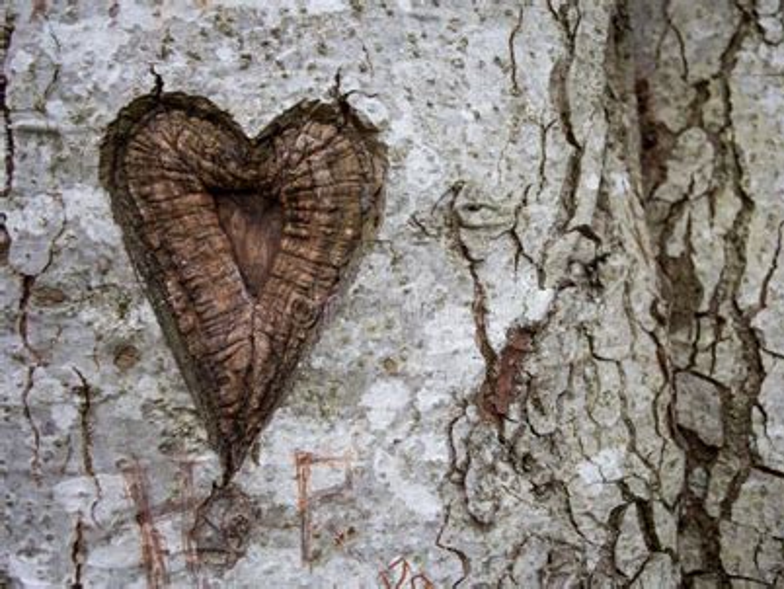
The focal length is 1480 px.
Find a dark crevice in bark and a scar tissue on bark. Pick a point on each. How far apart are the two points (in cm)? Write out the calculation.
Dark crevice in bark: at (88, 435), depth ≈ 58.4 cm
Scar tissue on bark: at (240, 238), depth ≈ 59.6 cm
Offset in the image plane ≈ 9.8 cm
Depth offset = 59.6 - 58.4 = 1.2 cm
Straight-line distance = √(offset in the image plane² + depth offset²) = √(9.8² + 1.2²) = 9.9 cm
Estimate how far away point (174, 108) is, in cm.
58.2
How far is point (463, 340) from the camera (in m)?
0.609
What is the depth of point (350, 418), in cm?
59.7
